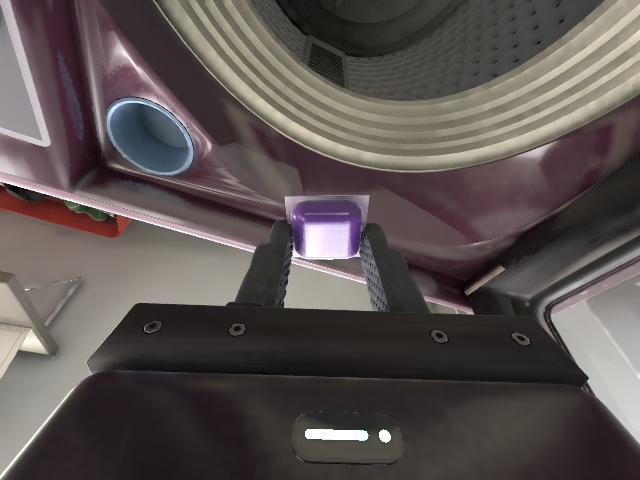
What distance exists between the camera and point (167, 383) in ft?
0.183

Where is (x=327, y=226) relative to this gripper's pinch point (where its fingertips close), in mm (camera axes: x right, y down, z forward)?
(0, -5, -22)

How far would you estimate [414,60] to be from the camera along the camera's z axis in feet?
1.661

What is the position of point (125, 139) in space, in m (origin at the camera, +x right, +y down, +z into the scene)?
(-0.140, -0.072, 0.202)

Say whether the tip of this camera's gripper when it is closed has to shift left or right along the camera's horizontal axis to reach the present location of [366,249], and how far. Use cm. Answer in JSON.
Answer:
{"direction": "right", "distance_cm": 1.9}

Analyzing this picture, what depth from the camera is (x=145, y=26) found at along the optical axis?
16.3cm

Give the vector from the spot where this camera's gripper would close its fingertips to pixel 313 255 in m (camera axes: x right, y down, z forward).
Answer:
(-0.008, 0.011, -0.008)

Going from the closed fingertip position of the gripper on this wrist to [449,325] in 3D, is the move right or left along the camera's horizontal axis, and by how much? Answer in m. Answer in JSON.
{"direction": "right", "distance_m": 0.030}

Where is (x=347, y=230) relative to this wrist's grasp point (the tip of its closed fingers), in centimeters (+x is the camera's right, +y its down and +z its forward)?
(1.0, -0.3, -2.0)

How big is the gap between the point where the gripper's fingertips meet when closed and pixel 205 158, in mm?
110

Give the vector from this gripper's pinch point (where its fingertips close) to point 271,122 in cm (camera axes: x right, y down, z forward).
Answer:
(-4.3, -9.3, 6.3)

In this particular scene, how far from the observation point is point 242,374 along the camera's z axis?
0.061m

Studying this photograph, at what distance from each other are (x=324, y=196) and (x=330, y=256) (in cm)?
3.5

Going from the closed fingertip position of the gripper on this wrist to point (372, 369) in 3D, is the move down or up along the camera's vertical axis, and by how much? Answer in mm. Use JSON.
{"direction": "down", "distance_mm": 30}

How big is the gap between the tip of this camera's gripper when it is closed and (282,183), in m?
0.083

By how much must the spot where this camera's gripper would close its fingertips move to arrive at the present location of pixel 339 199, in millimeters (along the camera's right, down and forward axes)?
(6, -19, -21)

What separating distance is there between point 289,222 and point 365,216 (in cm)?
4.1

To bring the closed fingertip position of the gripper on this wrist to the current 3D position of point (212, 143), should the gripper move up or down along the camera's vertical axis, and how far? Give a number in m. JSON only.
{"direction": "up", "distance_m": 0.065}

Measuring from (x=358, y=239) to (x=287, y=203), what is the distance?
43 millimetres

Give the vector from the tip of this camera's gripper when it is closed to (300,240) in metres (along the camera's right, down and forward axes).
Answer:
(-0.014, 0.002, -0.014)
